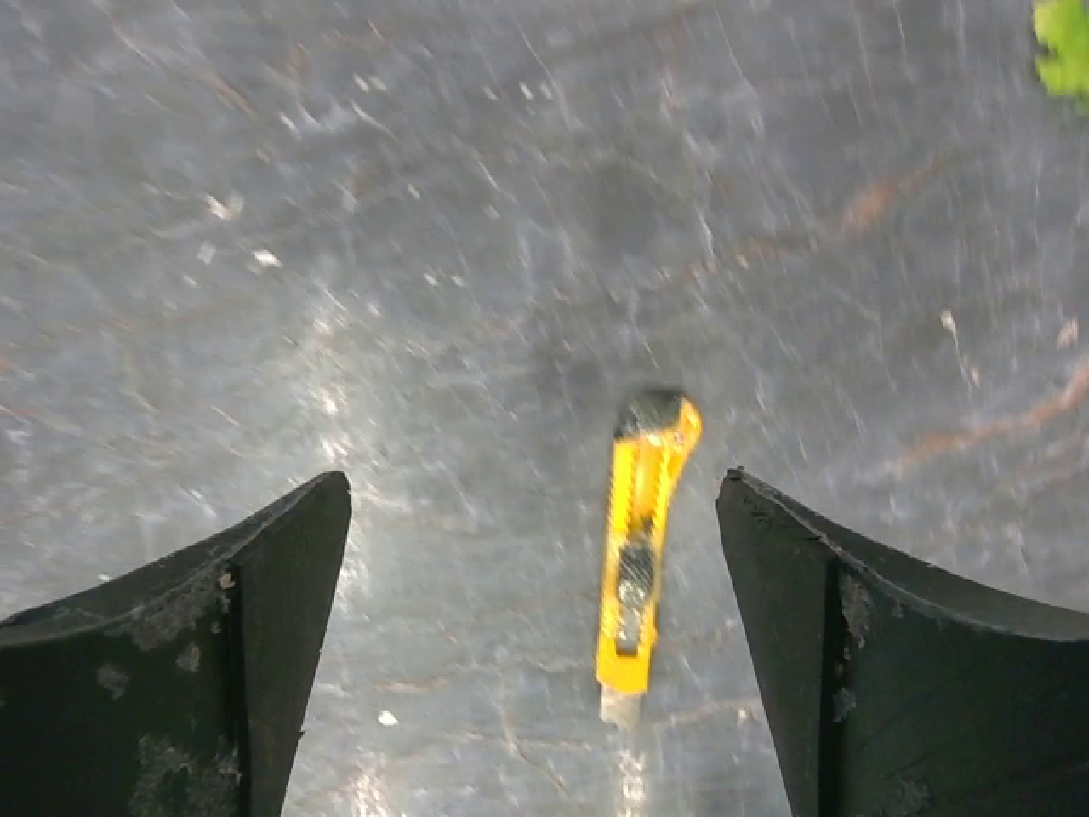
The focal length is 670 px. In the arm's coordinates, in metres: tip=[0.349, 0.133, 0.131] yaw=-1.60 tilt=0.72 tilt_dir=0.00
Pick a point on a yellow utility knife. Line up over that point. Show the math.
Yellow utility knife: pixel (659, 426)
Going straight down, the gripper lands at: (540, 408)
Error right in the picture ≈ 0.047 m
Error up in the picture ≈ -0.007 m
Picture right, in the arm's axes = (cos(yaw), sin(yaw)) = (cos(-1.60), sin(-1.60)) = (-0.029, -1.000)
Picture up, in the arm's axes = (-sin(yaw), cos(yaw)) = (1.000, -0.029)
Move = error right × picture right + error up × picture up = 0.047 × (-0.029, -1.000) + (-0.007) × (1.000, -0.029) = (-0.008, -0.047) m
Target = tip + move = (0.349, 0.133) + (-0.008, -0.047) = (0.341, 0.086) m
Distance to move = √((-0.008)² + (-0.047)²) = 0.048 m
Lined up already (within 0.02 m)? 0.048 ≥ 0.02, so no
